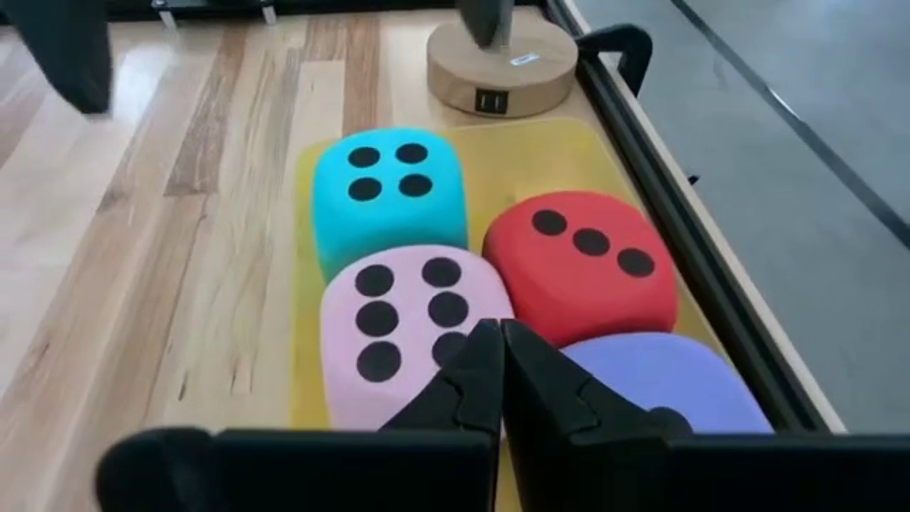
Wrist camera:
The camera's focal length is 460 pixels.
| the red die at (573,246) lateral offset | 4.3 centimetres to the right |
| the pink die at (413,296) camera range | 19.7 centimetres |
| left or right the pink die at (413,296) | left |
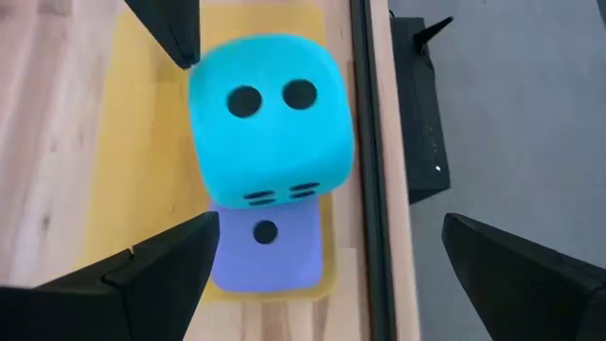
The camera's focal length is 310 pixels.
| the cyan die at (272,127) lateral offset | 2.6 centimetres to the left |
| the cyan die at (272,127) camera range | 14.7 centimetres |
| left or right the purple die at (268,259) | left |
